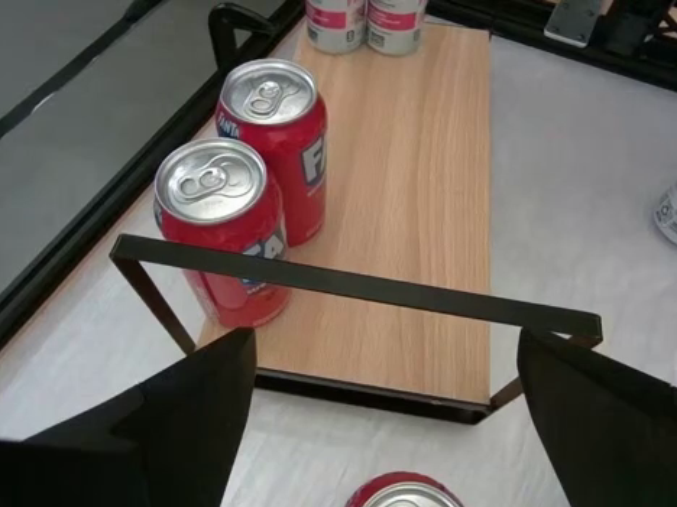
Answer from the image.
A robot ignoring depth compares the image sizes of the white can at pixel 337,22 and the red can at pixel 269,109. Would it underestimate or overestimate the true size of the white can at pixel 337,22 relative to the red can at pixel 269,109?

underestimate

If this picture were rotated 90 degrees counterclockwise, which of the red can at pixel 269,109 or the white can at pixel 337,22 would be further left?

the white can

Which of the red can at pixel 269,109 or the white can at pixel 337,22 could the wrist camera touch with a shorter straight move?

the red can

